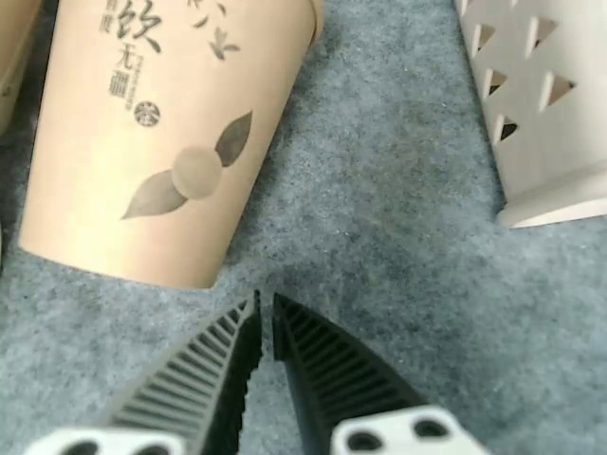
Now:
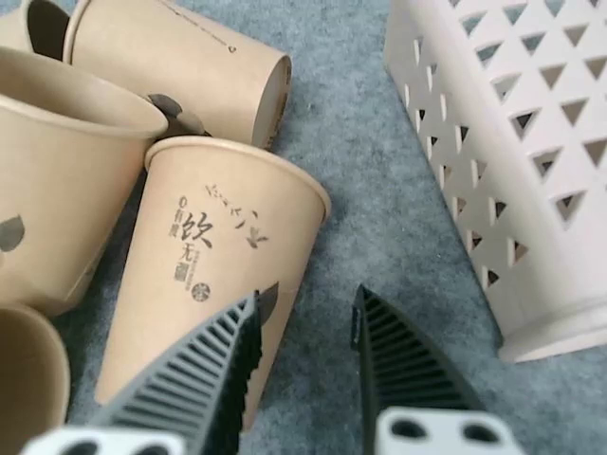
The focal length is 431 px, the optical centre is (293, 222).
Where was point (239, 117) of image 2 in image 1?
out of view
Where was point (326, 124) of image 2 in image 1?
out of view
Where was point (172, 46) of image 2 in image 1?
out of view
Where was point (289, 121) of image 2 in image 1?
out of view
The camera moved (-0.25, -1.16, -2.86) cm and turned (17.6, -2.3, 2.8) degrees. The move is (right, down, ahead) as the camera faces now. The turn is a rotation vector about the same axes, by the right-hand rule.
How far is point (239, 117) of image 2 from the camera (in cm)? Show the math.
Same point in image 1: out of view, so can't triangulate
Estimated depth ~ 16.6 cm
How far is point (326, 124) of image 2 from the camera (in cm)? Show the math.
Same point in image 1: out of view, so can't triangulate
Estimated depth ~ 20.6 cm
